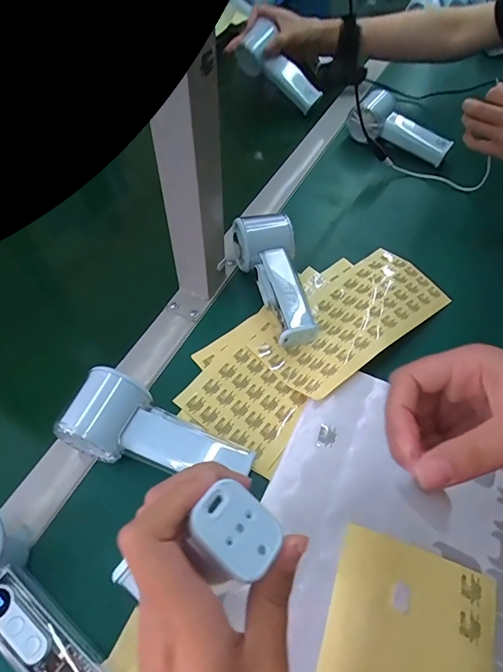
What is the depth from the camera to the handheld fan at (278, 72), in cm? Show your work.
Edges: (244, 37), (319, 100)
True span across the view ≈ 16.1 cm
Span in pixels = √((319 - 244)² + (100 - 37)²) = 98 px
Focal length ≈ 400 px
Depth = focal length × true span / span in pixels = 400 × 16.1 / 98 = 65.7 cm
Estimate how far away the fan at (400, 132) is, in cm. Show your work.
Edges: (354, 103), (442, 161)
True span across the view ≈ 15.6 cm
Span in pixels = √((442 - 354)² + (161 - 103)²) = 105 px
Depth = focal length × true span / span in pixels = 400 × 15.6 / 105 = 59.4 cm
